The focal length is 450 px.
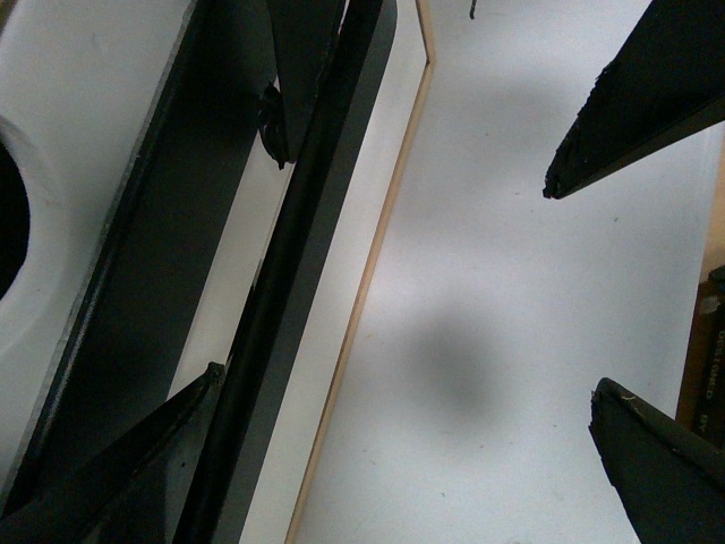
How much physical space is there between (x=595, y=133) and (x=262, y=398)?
98mm

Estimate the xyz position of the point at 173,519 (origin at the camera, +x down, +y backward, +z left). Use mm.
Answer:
(44, -81, 34)

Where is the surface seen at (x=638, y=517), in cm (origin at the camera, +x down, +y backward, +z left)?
(4.5, -8.5, -5.2)

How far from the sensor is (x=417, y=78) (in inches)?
10.12

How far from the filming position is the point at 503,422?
216mm

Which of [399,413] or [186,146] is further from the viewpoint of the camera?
[399,413]

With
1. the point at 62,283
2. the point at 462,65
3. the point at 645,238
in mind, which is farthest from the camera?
the point at 462,65

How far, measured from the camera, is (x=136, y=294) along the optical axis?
90mm

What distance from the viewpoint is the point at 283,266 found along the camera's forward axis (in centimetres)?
8.8

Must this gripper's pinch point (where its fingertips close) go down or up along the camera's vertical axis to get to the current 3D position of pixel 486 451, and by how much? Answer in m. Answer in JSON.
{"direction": "down", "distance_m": 0.061}

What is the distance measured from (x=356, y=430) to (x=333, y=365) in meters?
0.036

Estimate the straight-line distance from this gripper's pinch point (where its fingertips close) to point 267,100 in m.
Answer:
0.069

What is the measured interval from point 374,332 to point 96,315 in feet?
0.560

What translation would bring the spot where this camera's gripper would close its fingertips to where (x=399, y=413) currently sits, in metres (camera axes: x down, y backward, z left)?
(0.047, -0.129, -0.010)

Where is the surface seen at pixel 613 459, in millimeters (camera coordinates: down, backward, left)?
(37, -91, -51)

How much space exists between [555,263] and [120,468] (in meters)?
0.207

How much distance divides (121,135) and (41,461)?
0.060m

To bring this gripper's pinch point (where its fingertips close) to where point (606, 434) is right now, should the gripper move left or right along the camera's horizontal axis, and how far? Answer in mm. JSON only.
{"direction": "right", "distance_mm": 43}

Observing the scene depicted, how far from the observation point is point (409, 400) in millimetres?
230

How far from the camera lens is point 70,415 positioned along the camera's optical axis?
0.268 feet

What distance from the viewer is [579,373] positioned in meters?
0.210

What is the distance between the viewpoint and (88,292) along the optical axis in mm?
83

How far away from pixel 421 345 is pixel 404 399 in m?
0.029

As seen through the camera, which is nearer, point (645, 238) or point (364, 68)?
point (364, 68)

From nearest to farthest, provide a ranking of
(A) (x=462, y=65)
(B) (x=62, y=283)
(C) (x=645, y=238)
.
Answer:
(B) (x=62, y=283)
(C) (x=645, y=238)
(A) (x=462, y=65)

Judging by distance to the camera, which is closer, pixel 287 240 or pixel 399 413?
pixel 287 240

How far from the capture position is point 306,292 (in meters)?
0.097
